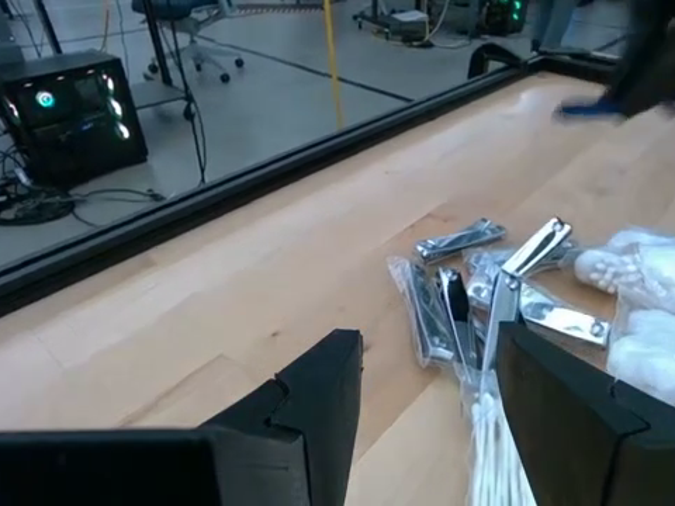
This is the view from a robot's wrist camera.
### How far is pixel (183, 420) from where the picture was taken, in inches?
Approximately 8.6 in.

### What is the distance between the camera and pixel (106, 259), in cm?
Close to 31.3 cm.

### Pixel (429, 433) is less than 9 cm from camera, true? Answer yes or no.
no

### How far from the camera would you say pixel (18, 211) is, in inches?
Around 80.6 in.

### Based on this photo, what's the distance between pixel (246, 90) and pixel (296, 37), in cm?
It comes to 130.9 cm.

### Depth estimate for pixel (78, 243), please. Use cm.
Pixel (78, 243) sits about 30.9 cm away.

